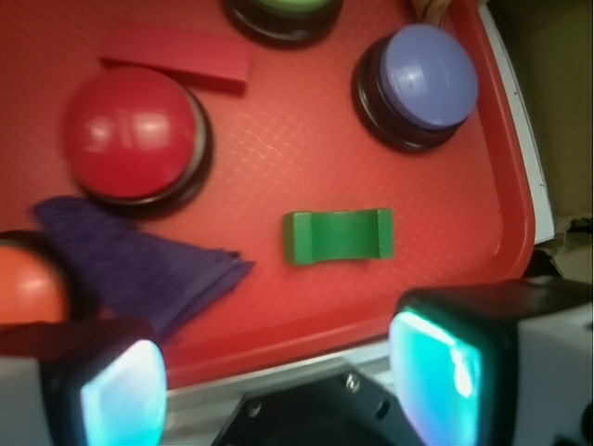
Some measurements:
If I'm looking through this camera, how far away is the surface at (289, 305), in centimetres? 19.9 centimetres or so.
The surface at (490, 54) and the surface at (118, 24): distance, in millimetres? roughly 282 millimetres
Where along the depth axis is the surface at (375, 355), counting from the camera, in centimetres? Its depth is about 19.7 centimetres.
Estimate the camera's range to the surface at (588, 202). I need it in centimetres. About 23.3 centimetres.
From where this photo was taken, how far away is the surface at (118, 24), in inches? About 7.3 inches from the camera.
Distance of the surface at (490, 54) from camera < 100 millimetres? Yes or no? No
